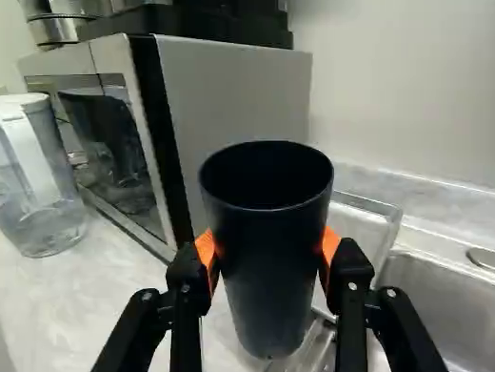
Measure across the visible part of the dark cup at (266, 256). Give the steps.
Actual size ≈ 16.5 cm
Edge pixels: (266, 141), (266, 357)
Size in pixels = 357 − 141 = 216 px
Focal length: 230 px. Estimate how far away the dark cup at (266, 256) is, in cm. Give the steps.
Depth = focal length × actual size / size in pixels = 230 × 16.5 / 216 = 17.6 cm
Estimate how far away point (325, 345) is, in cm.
26.6
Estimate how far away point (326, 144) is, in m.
0.585
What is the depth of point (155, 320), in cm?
11.4
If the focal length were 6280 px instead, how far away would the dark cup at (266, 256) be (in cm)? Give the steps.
Depth = focal length × actual size / size in pixels = 6280 × 16.5 / 216 = 479.7 cm
